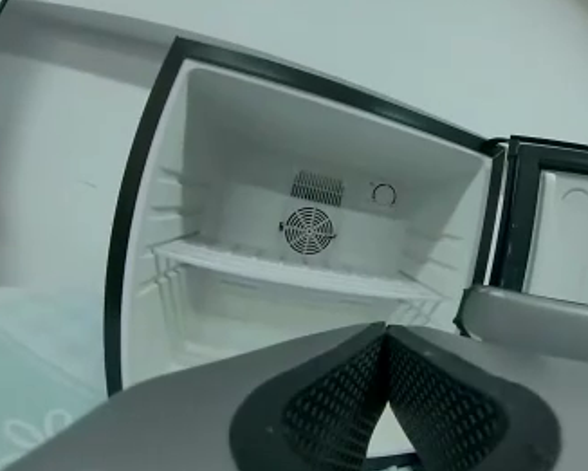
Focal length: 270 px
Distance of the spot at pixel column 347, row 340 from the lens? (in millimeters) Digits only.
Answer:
97
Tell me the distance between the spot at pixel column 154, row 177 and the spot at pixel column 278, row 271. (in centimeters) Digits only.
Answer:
16.5
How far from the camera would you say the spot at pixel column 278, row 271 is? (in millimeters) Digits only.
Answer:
336
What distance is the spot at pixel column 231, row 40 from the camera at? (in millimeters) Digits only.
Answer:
649
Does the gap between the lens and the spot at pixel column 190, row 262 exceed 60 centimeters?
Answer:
No
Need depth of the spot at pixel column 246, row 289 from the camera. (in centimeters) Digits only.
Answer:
46.8
